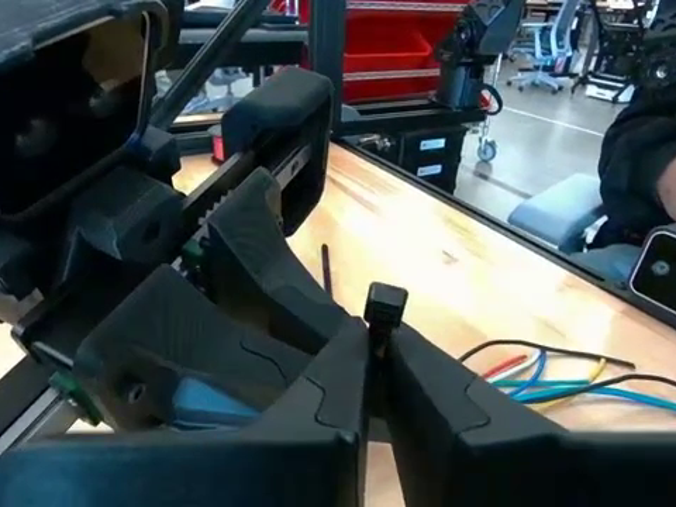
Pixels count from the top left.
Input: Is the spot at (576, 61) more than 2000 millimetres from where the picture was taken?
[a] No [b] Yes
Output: [b]
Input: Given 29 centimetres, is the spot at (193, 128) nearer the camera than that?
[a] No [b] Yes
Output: [a]
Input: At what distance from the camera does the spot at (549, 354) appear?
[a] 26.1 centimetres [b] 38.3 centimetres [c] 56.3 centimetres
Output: [a]
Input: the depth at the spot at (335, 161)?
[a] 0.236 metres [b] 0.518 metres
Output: [b]
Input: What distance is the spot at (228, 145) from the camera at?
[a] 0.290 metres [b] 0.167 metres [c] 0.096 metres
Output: [b]
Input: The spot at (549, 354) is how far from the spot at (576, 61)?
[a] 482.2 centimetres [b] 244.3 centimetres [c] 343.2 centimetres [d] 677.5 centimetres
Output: [a]
